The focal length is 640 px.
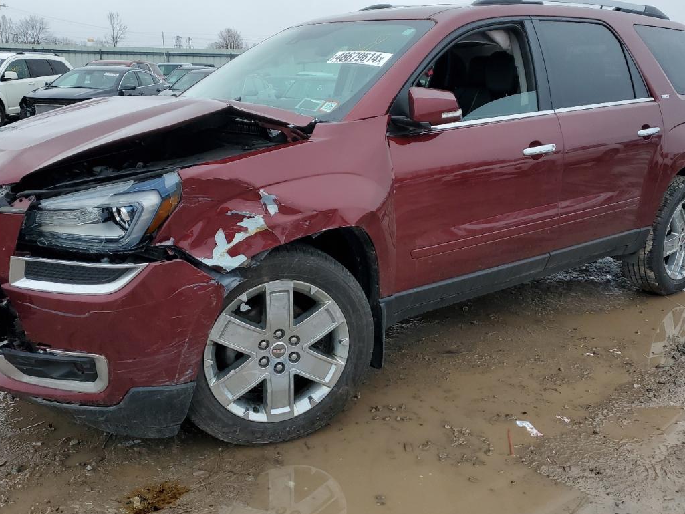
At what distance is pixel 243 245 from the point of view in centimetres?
240

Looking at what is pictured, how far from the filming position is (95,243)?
2.27 m

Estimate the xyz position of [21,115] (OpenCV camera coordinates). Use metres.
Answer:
(-7.24, -3.19, 14.55)

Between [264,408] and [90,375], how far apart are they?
2.30ft

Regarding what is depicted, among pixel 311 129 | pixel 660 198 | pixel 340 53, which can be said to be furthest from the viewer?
pixel 660 198

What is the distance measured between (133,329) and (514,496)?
60.6 inches

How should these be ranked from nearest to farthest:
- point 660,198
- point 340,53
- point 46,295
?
point 46,295
point 340,53
point 660,198

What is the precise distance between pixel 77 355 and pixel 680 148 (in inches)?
152

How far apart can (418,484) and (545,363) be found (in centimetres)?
139

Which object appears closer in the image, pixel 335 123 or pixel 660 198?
pixel 335 123

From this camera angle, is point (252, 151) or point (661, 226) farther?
point (661, 226)

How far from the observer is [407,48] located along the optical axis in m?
3.03

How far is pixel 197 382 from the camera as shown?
2503 millimetres

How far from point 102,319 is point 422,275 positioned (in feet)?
4.87

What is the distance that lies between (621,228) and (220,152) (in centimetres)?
272

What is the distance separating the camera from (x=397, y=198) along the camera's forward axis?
2.85 meters

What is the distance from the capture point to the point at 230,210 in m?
2.38

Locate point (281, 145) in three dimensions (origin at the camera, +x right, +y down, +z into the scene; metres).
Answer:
(-0.24, -0.45, 2.57)

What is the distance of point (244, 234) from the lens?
2.40 meters

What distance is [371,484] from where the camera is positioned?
2.54m

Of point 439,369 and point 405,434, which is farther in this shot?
point 439,369

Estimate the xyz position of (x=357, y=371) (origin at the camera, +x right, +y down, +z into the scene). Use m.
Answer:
(0.07, 0.51, 2.86)

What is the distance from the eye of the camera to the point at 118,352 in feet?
7.55
